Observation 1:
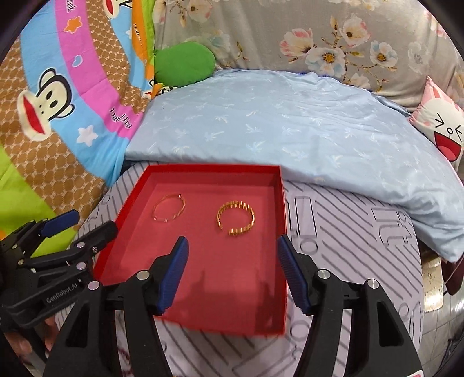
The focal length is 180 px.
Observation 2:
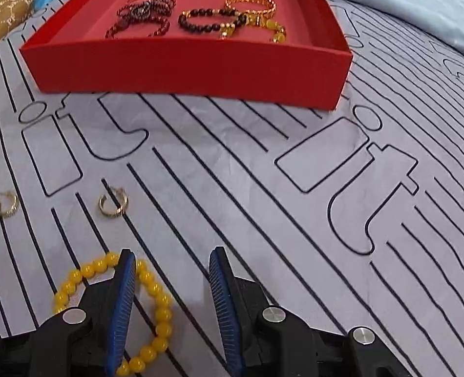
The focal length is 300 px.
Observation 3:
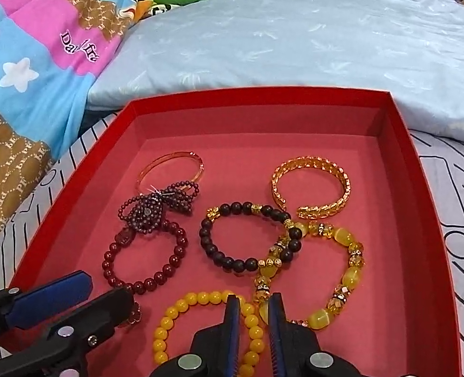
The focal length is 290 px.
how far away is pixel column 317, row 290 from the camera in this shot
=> approx. 156 mm
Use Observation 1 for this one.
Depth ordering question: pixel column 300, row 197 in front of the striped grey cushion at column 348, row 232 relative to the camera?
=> no
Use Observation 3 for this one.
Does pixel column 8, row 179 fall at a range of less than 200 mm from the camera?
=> no
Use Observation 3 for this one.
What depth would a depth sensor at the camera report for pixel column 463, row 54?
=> approx. 313 mm
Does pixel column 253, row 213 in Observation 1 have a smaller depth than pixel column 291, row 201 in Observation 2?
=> no
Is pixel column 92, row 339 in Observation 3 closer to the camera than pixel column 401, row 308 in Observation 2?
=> yes
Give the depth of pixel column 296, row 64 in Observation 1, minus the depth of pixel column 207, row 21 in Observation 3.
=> 228 mm
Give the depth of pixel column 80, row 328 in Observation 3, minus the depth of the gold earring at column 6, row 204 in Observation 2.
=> -57 mm
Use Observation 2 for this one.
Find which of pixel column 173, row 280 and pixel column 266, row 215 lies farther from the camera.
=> pixel column 266, row 215
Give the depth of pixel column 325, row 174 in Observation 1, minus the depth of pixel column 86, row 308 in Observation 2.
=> 203 mm
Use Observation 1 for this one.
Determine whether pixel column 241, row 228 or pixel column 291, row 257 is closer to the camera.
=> pixel column 291, row 257
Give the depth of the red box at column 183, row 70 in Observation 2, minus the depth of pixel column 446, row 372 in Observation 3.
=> 115 mm
